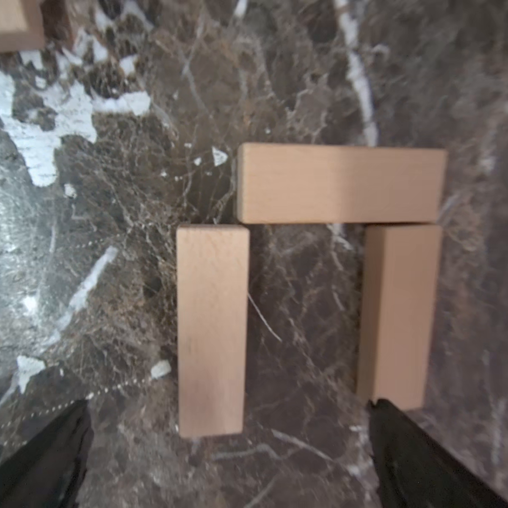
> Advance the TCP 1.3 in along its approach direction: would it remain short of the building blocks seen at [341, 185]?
yes
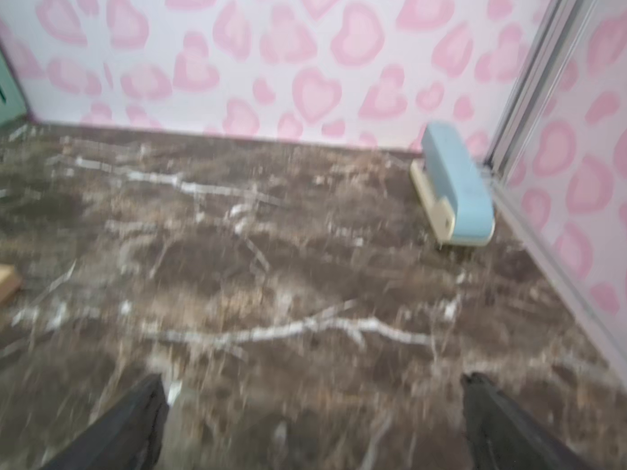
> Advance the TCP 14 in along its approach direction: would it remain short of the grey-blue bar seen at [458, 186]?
no
